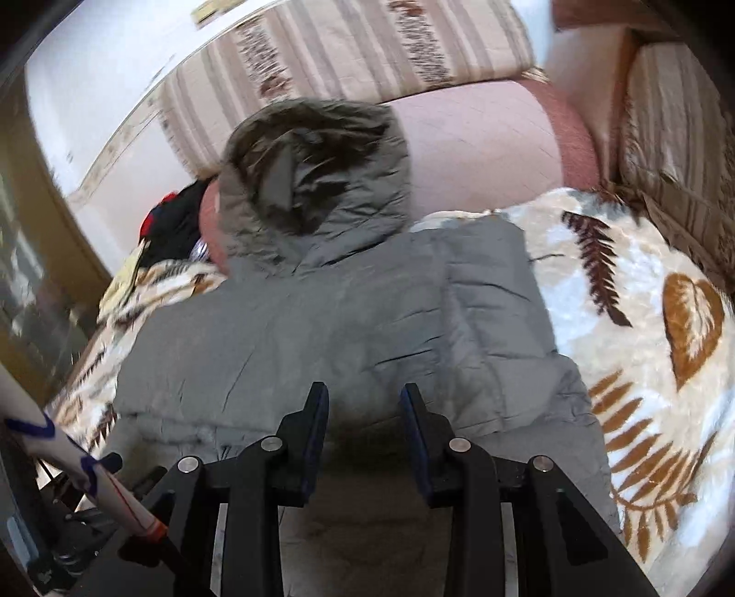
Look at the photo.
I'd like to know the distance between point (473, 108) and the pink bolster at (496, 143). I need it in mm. 73 millimeters
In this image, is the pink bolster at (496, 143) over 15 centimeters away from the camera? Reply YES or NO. YES
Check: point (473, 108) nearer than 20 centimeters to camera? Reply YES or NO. NO
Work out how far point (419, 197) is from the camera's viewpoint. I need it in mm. 404 millimeters
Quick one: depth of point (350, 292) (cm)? 19.4 centimeters
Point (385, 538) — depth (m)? 0.119 meters
